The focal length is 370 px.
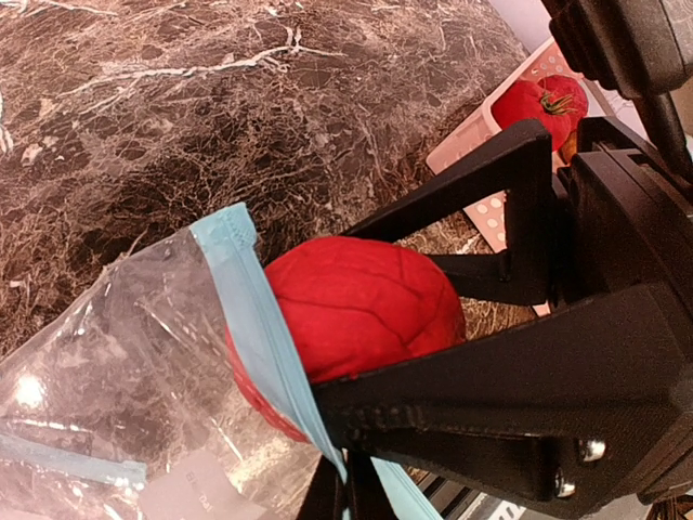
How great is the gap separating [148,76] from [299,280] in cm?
22.0

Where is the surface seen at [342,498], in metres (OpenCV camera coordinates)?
(0.001, 0.052, 0.070)

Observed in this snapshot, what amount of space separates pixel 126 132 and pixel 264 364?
202mm

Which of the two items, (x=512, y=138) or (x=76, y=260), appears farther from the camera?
(x=76, y=260)

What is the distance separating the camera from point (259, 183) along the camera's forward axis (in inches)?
9.14

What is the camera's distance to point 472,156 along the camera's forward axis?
0.102 metres

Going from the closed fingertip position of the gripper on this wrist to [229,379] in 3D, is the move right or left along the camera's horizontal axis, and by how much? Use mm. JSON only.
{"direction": "left", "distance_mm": 64}

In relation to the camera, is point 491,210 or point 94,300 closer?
point 94,300

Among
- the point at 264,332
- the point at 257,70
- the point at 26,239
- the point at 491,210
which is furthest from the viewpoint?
the point at 491,210

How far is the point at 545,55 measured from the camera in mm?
356

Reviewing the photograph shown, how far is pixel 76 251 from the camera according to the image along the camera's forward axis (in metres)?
0.177

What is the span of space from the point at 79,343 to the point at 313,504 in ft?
0.565

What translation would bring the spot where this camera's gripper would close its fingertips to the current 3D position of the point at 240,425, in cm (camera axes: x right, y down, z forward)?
(-5.8, 4.0, 10.3)

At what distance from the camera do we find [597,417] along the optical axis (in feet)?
0.133

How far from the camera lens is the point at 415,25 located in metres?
0.342

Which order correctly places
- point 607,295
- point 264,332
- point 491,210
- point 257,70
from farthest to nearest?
point 491,210, point 257,70, point 264,332, point 607,295

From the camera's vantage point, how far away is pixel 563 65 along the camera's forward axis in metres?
0.354

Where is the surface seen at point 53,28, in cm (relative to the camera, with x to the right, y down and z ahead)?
(-21.7, -17.8, 18.7)

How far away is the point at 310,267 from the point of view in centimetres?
9.1

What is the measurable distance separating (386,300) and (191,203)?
0.555 ft

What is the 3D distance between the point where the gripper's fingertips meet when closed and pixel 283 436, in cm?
12.6

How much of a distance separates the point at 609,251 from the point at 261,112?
23.4 cm

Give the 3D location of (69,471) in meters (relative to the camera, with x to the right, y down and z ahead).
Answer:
(-0.149, 0.117, 0.146)

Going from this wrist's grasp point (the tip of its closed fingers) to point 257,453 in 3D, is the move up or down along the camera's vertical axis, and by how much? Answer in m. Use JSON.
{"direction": "down", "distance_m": 0.058}

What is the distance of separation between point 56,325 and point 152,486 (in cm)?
10.5

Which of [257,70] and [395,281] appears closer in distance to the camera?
[395,281]

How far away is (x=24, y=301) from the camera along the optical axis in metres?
0.157
